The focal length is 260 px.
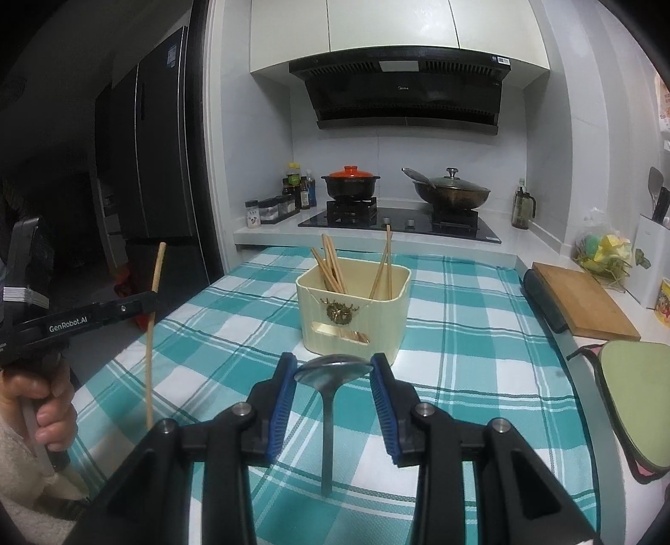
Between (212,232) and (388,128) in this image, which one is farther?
(388,128)

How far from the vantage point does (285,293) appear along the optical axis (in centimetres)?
61.7

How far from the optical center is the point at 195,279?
42.61 inches

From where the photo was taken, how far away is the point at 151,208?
1.043 m

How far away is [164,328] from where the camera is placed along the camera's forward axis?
1.595 feet

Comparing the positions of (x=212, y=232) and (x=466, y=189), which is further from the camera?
(x=212, y=232)

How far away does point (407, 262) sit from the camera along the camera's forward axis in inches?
29.58

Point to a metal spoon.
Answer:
(326, 404)

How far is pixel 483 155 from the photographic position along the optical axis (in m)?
1.032

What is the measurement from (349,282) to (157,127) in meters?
1.137

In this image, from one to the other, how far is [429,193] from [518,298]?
1.671 ft

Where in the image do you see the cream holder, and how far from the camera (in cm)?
(353, 307), 34.7 cm

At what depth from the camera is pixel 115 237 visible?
181.3 centimetres

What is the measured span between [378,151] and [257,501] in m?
1.369

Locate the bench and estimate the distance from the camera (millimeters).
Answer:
(484,379), 329 millimeters

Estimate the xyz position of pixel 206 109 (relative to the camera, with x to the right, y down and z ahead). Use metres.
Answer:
(-0.462, -0.601, 0.727)

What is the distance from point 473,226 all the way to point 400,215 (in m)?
0.329

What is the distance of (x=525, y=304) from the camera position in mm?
514

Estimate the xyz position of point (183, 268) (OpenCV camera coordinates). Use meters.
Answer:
(-0.719, -0.027, 1.091)
